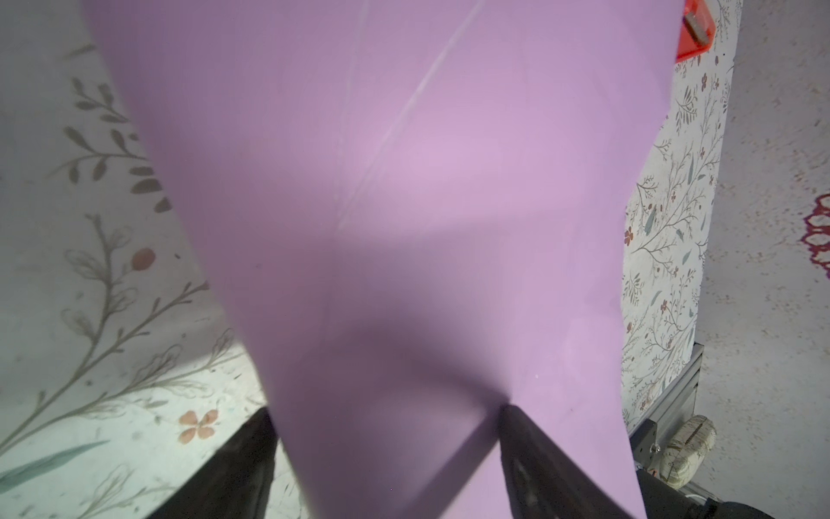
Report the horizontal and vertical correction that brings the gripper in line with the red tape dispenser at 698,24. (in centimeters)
Right by 11.5 centimeters, up by 11.1 centimeters.

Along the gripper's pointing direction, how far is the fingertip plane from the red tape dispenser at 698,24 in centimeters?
~6.8 centimeters.

